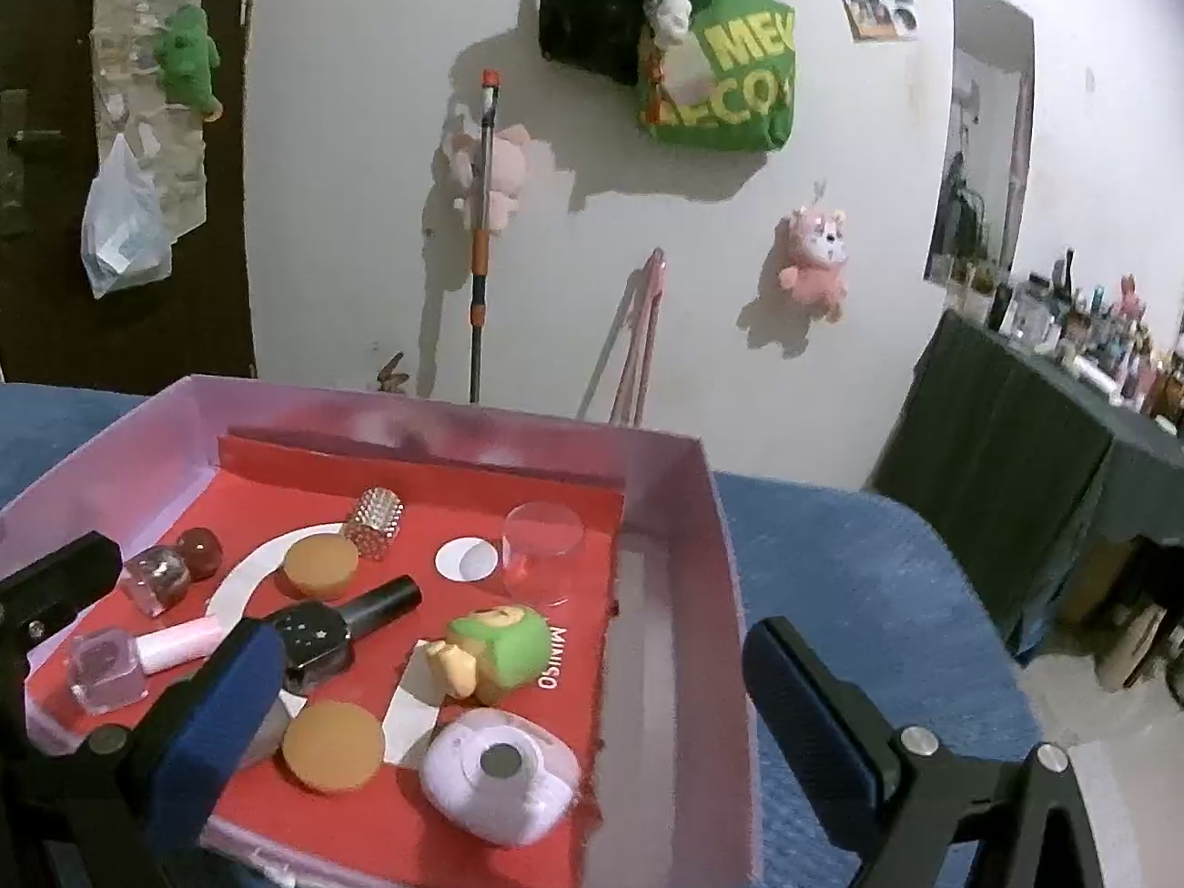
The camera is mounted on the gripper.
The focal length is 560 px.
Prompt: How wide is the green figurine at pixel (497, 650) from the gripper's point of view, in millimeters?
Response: 32 millimeters.

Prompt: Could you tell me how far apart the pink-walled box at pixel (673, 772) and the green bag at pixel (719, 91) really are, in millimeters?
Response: 1095 millimeters.

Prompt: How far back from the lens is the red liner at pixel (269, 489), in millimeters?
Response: 324 millimeters.

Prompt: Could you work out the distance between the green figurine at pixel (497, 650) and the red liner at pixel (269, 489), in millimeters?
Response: 201 millimeters.

